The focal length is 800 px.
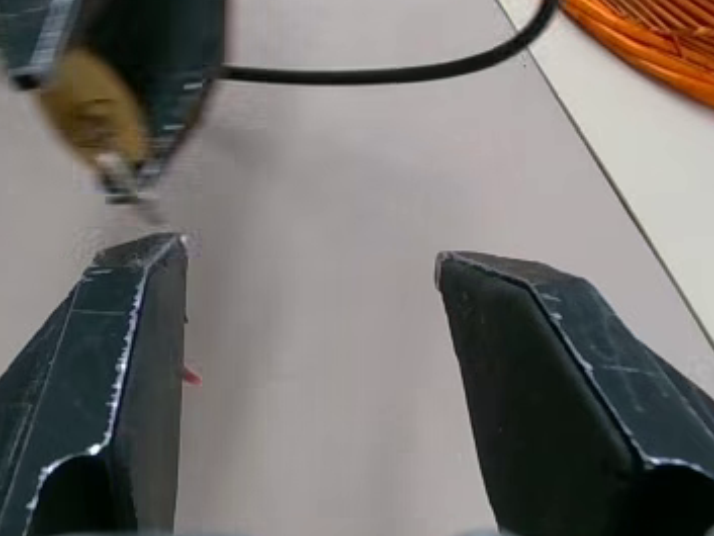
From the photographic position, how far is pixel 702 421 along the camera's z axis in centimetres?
7.0

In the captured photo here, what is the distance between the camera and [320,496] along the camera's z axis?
244mm

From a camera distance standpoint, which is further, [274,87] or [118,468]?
[274,87]

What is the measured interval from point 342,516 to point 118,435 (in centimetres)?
19.2

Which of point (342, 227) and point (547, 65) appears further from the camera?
point (547, 65)

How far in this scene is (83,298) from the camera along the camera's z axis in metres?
0.076

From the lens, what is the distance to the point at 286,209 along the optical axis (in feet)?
0.979

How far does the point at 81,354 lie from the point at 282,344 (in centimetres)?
20.1

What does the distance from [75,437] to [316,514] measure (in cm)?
19.0

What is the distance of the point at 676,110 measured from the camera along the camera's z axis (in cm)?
40.9

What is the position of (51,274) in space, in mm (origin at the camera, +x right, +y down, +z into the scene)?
(-100, 2, 252)

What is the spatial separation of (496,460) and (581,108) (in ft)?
1.063

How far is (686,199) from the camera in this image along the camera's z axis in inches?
14.89

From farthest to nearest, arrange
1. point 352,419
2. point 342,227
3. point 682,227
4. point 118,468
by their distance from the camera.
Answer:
point 682,227 → point 342,227 → point 352,419 → point 118,468

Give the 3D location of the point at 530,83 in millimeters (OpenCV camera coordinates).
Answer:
(81, -87, 385)

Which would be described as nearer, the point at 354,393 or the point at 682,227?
the point at 354,393

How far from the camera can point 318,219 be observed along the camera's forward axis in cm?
30.1

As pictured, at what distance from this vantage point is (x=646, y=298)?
339 mm

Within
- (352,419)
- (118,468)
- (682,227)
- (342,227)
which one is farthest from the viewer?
(682,227)

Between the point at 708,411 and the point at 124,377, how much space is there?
4.9 cm

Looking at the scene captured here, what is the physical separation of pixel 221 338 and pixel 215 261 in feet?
0.098

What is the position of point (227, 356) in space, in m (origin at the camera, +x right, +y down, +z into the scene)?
(-0.042, 0.029, 0.258)

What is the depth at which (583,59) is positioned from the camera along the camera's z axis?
40.7 cm
